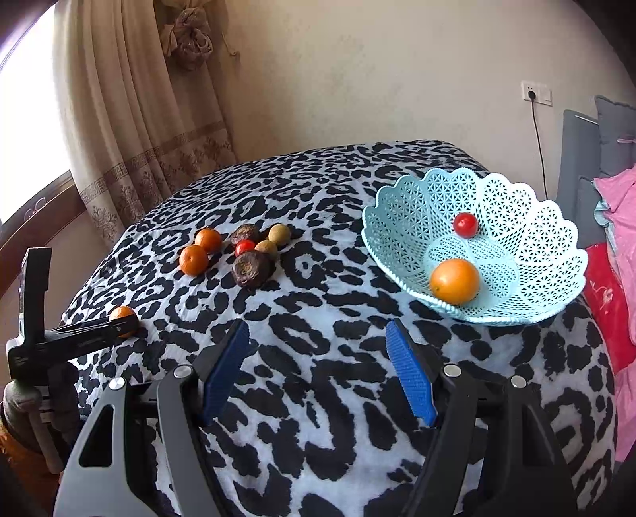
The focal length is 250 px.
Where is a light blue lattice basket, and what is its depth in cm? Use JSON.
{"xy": [412, 238], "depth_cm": 24.2}
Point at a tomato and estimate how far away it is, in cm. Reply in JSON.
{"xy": [464, 225], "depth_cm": 22.1}
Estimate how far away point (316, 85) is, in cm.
87.7
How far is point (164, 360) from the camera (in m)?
0.188
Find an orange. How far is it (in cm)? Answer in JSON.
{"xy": [453, 282], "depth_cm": 16.0}
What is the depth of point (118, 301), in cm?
28.0
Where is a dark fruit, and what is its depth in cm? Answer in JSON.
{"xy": [250, 268], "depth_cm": 24.5}
